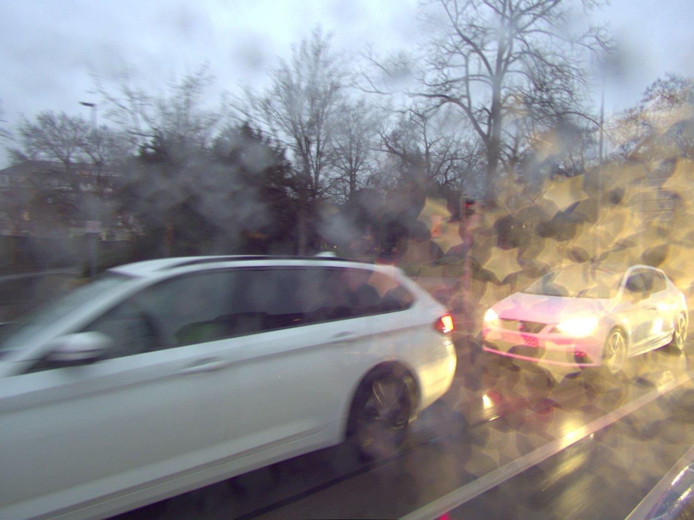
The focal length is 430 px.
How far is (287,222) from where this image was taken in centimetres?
2845

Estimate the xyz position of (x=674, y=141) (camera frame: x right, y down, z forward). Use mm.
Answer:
(18010, -6302, 23322)

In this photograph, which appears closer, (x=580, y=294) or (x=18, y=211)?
(x=580, y=294)

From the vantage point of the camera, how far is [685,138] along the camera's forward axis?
24695 mm

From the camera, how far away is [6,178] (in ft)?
139

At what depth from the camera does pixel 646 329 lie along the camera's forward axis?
6.02 meters

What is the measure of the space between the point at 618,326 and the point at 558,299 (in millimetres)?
795

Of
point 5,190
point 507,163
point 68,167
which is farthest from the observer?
point 68,167

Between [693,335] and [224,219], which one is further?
[224,219]

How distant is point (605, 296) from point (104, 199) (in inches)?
2633

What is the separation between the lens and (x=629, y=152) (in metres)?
28.2

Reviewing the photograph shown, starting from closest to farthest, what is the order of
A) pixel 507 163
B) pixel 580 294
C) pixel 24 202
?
1. pixel 580 294
2. pixel 507 163
3. pixel 24 202

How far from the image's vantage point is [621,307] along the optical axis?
5.64 meters

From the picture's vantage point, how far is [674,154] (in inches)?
923

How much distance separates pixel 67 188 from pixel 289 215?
1916 inches

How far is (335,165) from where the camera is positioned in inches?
787

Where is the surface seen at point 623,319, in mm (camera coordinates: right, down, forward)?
(3584, 736, 5526)

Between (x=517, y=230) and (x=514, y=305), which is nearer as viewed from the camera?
(x=514, y=305)

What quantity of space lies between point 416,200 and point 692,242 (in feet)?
85.6

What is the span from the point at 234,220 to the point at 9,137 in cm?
1510

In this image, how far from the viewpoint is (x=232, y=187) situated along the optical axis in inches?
1179

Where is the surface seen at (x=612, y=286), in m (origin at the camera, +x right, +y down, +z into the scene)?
(4.20, 0.40, 6.75)

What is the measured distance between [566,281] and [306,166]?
15199 millimetres
